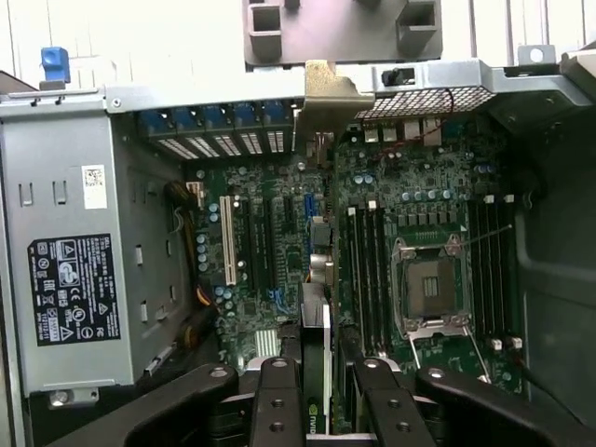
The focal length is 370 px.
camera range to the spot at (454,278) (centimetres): 36.8
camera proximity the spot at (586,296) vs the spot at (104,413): spot at (104,413)
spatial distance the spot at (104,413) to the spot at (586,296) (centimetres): 35.8
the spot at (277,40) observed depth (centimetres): 34.7
